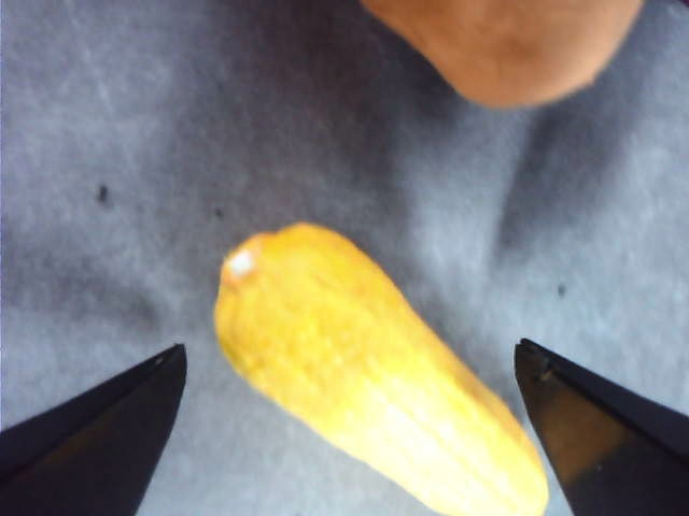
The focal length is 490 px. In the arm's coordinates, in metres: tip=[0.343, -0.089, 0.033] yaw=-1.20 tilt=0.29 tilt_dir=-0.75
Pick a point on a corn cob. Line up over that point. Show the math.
Corn cob: pixel (366, 398)
Where the gripper would land: (352, 357)
Offset right in the image ≈ -0.001 m
Offset up in the image ≈ -0.003 m
Image right, in the arm's axes = (cos(yaw), sin(yaw)) = (cos(-1.20), sin(-1.20)) = (0.362, -0.932)
Image up, in the arm's axes = (-sin(yaw), cos(yaw)) = (0.932, 0.362)
Move = offset right * image right + offset up * image up = -0.001 * (0.362, -0.932) + (-0.003) * (0.932, 0.362) = (-0.003, 0.000) m
New position = tip + move = (0.343, -0.089) + (-0.003, 0.000) = (0.340, -0.089) m
Distance to move = sqrt((-0.003)^2 + 0.000^2) = 0.003 m
Lined up before moving (within 0.02 m)? 0.003 < 0.02, so yes
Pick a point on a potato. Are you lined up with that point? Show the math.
Potato: pixel (506, 48)
Where the gripper would land: (352, 357)
Offset right in the image ≈ 0.025 m
Offset up in the image ≈ 0.074 m
Image right, in the arm's axes = (cos(yaw), sin(yaw)) = (cos(-1.20), sin(-1.20)) = (0.362, -0.932)
Image up, in the arm's axes = (-sin(yaw), cos(yaw)) = (0.932, 0.362)
Move = offset right * image right + offset up * image up = 0.025 * (0.362, -0.932) + 0.074 * (0.932, 0.362) = (0.078, 0.003) m
New position = tip + move = (0.343, -0.089) + (0.078, 0.003) = (0.421, -0.086) m
Distance to move = sqrt(0.078^2 + 0.003^2) = 0.078 m
Lined up (within 0.02 m)? 0.078 >= 0.02, so no
